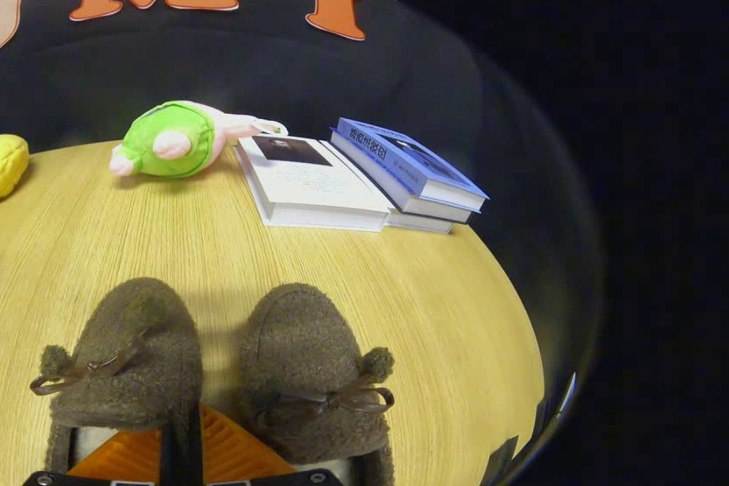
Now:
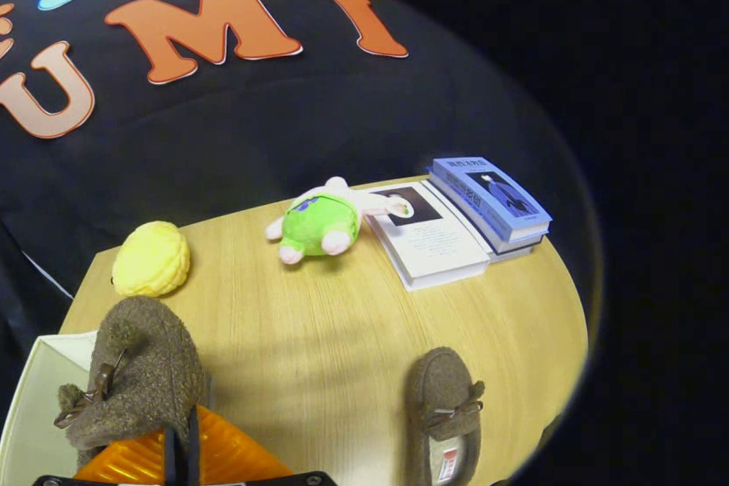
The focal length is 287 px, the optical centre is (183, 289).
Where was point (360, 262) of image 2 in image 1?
[211, 189]
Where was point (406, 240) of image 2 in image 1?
[275, 171]
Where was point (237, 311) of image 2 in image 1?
[43, 224]
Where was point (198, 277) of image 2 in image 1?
[25, 190]
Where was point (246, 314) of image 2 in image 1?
[49, 227]
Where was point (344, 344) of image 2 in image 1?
[152, 268]
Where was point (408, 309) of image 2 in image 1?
[260, 243]
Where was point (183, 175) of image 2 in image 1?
[62, 102]
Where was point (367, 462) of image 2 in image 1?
hidden
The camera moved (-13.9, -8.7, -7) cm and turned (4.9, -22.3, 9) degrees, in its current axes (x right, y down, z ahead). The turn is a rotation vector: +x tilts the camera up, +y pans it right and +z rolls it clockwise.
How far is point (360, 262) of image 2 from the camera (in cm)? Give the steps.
Match in image 1: (211, 189)
Lens distortion: too large to triangulate
Depth: about 40.7 cm
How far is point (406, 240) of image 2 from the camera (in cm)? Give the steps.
Match in image 1: (275, 171)
Lens distortion: too large to triangulate
Depth: about 34.7 cm
